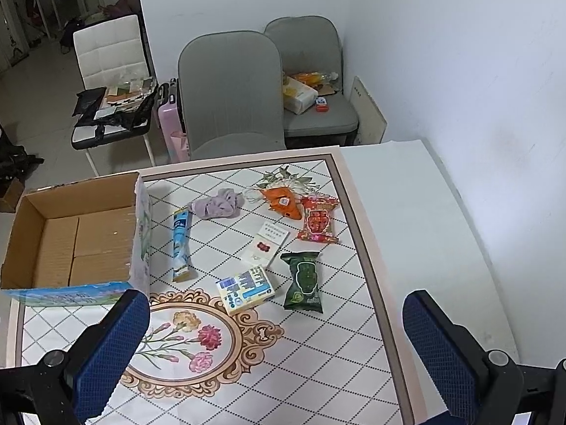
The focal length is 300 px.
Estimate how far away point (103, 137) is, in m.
1.269
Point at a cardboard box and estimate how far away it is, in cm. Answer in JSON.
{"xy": [80, 240], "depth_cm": 61.3}
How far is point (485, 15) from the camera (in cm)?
47.9
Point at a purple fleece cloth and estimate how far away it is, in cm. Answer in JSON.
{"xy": [224, 205], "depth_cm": 69.0}
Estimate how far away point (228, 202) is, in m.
0.695
